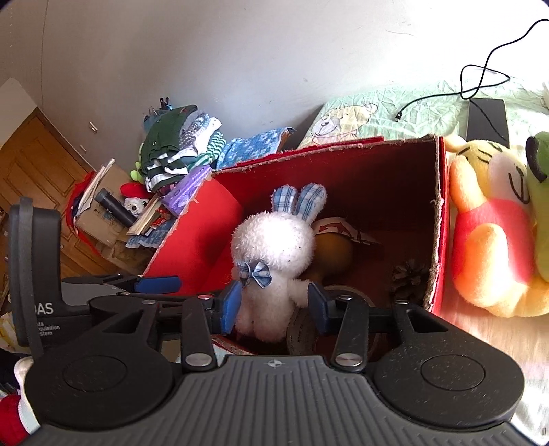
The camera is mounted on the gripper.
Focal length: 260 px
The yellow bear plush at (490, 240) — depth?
114 mm
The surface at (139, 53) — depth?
689 mm
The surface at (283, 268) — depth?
216 mm
